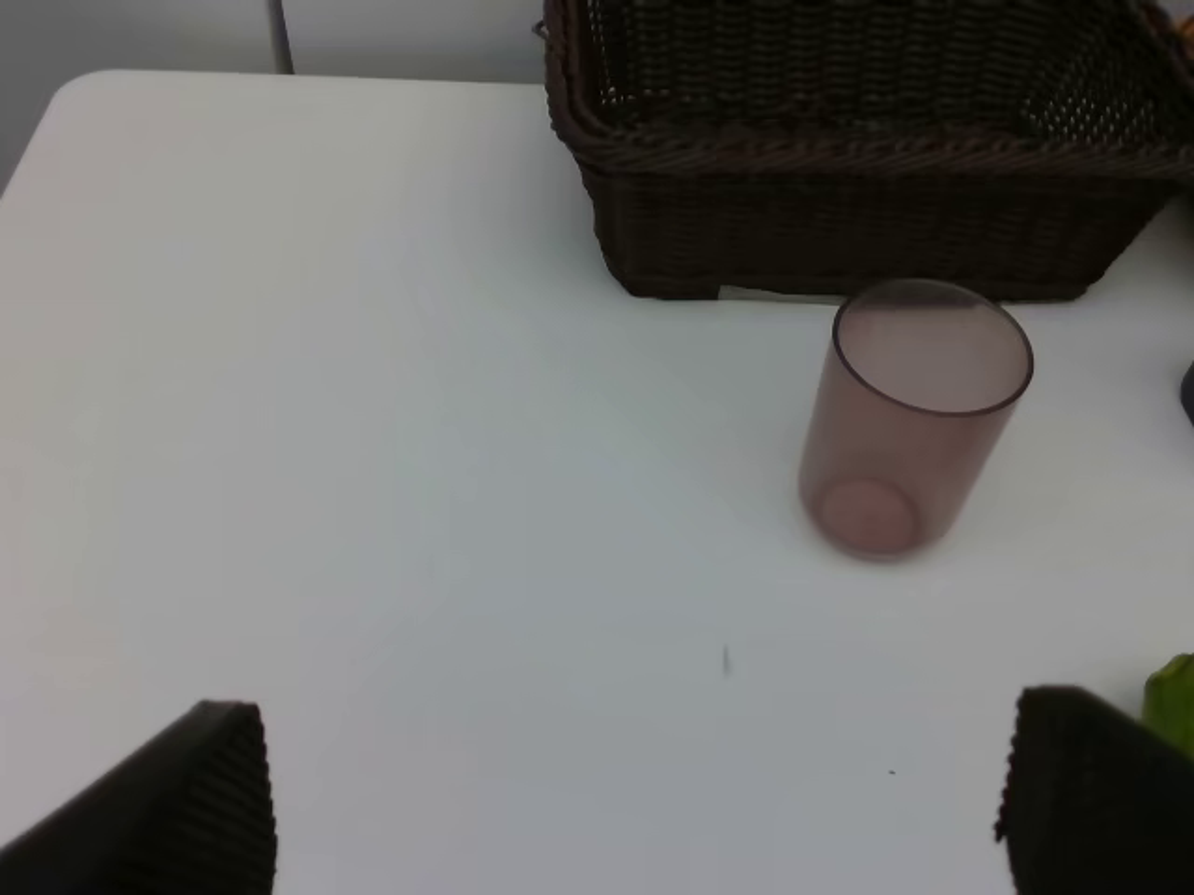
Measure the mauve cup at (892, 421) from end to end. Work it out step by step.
Real span ≈ 10.6 cm
Opposite edges: (829, 539), (965, 289)
Span in the image = √((965 - 829)² + (539 - 289)²) = 285 px
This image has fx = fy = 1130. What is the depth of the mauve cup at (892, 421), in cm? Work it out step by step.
Depth = focal length × real span / span in the image = 1130 × 10.6 / 285 = 42.0 cm
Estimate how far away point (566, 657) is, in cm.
41.1
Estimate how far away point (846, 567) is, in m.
0.444
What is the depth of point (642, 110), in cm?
62.3
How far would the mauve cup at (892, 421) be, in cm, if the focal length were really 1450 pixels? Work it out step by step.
Depth = focal length × real span / span in the image = 1450 × 10.6 / 285 = 53.9 cm
